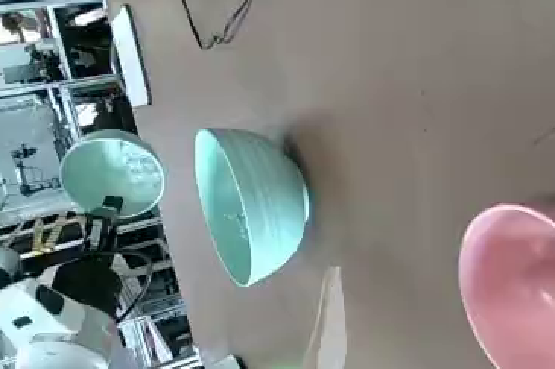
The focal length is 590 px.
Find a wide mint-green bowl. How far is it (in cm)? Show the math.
Pixel: (251, 187)
Opposite edges: (231, 129), (277, 269)
Span in pixels = sqrt((277 - 231)**2 + (269 - 129)**2) = 147 px
Real span ~ 16.8 cm
Distance from the camera = focal length * real span / span in pixels = 590 * 16.8 / 147 = 67.4 cm
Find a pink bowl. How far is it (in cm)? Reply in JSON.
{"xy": [552, 287], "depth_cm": 36.7}
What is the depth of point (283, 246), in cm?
67.6
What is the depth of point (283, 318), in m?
0.946
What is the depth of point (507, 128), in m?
0.384
